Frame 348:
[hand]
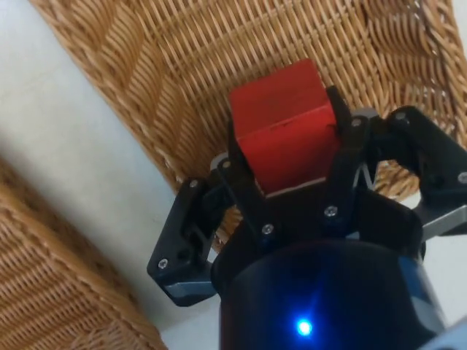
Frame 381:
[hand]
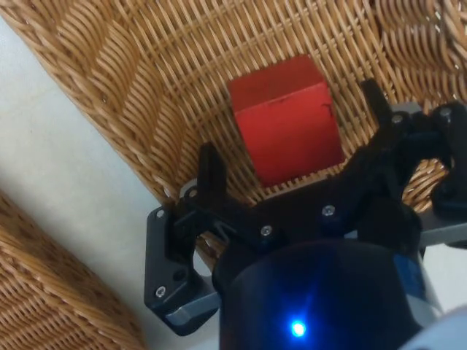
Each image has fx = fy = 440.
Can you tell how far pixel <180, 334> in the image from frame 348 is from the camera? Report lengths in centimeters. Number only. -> 45.7
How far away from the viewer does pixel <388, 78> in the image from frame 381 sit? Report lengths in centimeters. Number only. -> 28.3
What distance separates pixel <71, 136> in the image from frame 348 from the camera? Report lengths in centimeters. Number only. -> 32.3
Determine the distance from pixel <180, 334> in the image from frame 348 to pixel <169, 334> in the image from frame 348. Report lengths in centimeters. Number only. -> 1.1
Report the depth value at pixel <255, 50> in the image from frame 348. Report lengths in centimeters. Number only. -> 29.3
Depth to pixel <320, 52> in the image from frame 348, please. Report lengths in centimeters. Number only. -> 29.8
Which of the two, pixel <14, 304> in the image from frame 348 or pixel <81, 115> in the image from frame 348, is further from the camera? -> pixel <14, 304> in the image from frame 348
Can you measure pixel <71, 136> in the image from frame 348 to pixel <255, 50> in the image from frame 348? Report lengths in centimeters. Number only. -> 14.5
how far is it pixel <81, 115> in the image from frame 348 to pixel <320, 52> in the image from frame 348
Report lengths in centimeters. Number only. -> 17.1
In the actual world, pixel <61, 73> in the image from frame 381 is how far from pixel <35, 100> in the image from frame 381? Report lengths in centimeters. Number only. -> 9.2
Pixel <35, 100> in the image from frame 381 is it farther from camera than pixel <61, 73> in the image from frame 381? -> yes
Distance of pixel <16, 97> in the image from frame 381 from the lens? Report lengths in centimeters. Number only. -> 27.8
